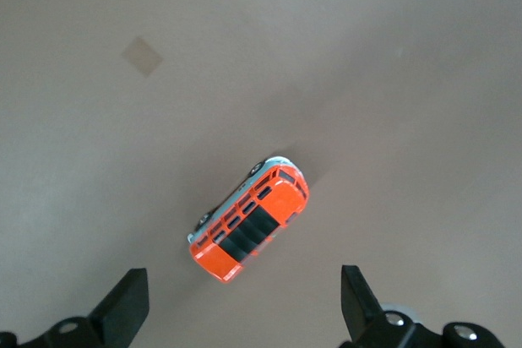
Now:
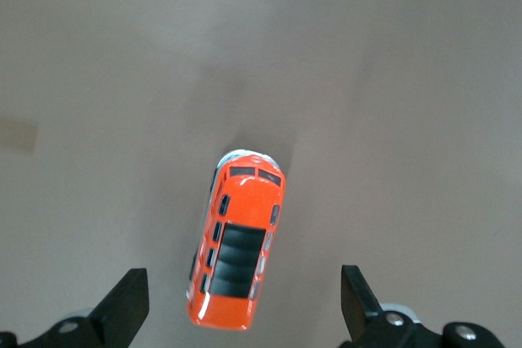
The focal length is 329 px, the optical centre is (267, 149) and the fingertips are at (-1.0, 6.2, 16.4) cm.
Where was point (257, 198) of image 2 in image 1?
[287, 200]
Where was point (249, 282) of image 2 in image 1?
[247, 252]
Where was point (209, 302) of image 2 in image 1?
[210, 251]
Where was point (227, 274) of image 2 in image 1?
[237, 238]
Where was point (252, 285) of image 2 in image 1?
[247, 256]
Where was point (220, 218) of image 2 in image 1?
[256, 199]
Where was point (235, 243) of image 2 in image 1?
[255, 221]
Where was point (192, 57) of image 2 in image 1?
[290, 75]
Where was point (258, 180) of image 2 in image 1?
[294, 189]
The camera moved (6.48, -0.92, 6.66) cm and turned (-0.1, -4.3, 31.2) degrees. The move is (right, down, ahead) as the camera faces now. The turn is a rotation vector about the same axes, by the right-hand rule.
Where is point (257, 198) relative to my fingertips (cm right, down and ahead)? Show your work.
In image 1: (287, 200)
Lens distortion: small
With the camera's turn undone = (287, 200) rotated by (0.1, 4.3, -31.2) degrees = (334, 175)
Shift in x = 334 − 257 = 77 px
Pixels from centre = 334 − 267 = 67 px
Depth = (focal length × move right − pixels from centre × move ahead) ÷ shift = (329 × 6.48 − 67 × 6.66) ÷ 77 = (2131.92 − 446.22) ÷ 77 = 1685.7 ÷ 77 = 21.9 cm
Right of the camera = (x − centre x) × depth ÷ focal length = (257 − 267) × 21.9 ÷ 329 = -0.7 cm
Down from the camera = (y − centre y) × depth ÷ focal length = (198 − 149) × 21.9 ÷ 329 = 3.3 cm
Offset = (right, down, depth) − fingertips = (-0.7, 3.3, 21.9) − (-1.0, 6.2, 16.4) = (0.3, -2.9, 5.5) cm
Between the fingers? no
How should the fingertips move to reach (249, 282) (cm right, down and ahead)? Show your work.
In image 1: (247, 252)
Lens distortion: small
With the camera's turn undone = (247, 252) rotated by (0.1, 4.3, -31.2) degrees = (327, 241)
Shift in x = 327 − 249 = 78 px
Pixels from centre = 327 − 267 = 60 px
Depth = (focal length × move right − pixels from centre × move ahead) ÷ shift = (329 × 6.48 − 60 × 6.66) ÷ 78 = (2131.92 − 399.6) ÷ 78 = 1732.32 ÷ 78 = 22.2 cm
Right of the camera = (x − centre x) × depth ÷ focal length = (249 − 267) × 22.2 ÷ 329 = -1.2 cm
Down from the camera = (y − centre y) × depth ÷ focal length = (282 − 149) × 22.2 ÷ 329 = 9.0 cm
Offset = (right, down, depth) − fingertips = (-1.2, 9.0, 22.2) − (-1.0, 6.2, 16.4) = (-0.2, 2.8, 5.8) cm
Between the fingers? no
